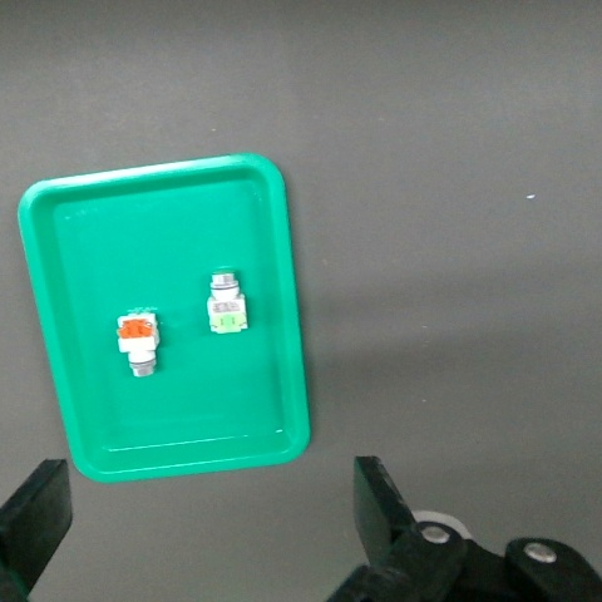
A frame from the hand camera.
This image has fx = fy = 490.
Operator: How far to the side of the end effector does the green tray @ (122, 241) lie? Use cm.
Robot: left 11.8 cm
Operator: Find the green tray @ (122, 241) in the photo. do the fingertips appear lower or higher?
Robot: lower
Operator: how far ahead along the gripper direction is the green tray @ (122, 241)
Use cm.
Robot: 35.4 cm
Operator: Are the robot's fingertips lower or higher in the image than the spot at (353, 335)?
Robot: lower
